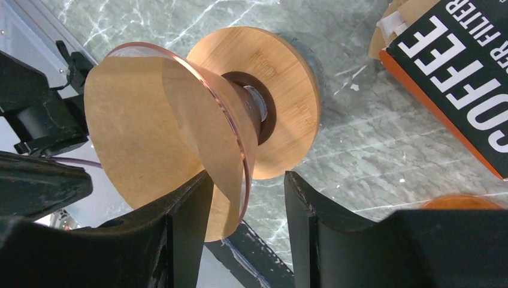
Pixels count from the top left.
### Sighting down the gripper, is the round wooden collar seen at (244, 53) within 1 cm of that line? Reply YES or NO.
NO.

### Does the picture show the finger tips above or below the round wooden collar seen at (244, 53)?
Below.

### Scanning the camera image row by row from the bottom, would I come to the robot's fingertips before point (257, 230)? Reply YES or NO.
NO.

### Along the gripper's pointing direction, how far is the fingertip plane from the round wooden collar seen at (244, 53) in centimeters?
~8.2 cm.

